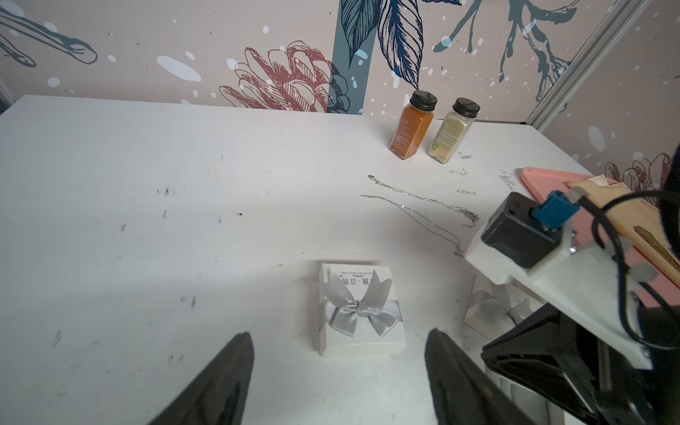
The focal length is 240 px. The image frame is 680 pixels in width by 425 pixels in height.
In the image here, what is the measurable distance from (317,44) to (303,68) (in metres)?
0.050

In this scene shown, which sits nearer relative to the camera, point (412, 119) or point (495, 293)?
point (495, 293)

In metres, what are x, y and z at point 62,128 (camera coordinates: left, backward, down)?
(0.401, -0.345, -0.108)

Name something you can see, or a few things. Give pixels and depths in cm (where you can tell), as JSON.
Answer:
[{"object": "white desk", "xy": [147, 220], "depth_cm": 27.7}, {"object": "thin silver chain necklace", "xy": [419, 217]}]

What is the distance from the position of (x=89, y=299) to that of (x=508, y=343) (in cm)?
36.4

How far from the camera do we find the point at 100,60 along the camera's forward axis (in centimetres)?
38.7

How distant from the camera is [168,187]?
31.3 cm

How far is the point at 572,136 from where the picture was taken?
0.661m

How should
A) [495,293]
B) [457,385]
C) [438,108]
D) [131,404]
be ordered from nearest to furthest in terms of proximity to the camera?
[457,385], [131,404], [495,293], [438,108]

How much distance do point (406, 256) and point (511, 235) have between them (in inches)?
7.18

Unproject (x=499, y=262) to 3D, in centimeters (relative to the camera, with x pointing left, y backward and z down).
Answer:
(-9.9, -14.7, 3.2)

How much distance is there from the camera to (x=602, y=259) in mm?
132

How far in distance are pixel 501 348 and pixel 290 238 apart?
230 mm

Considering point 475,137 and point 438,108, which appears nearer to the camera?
point 475,137

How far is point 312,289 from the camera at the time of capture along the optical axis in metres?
0.263

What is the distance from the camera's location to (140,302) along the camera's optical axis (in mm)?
223

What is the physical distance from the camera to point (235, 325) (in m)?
0.226

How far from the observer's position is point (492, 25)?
20.52 inches
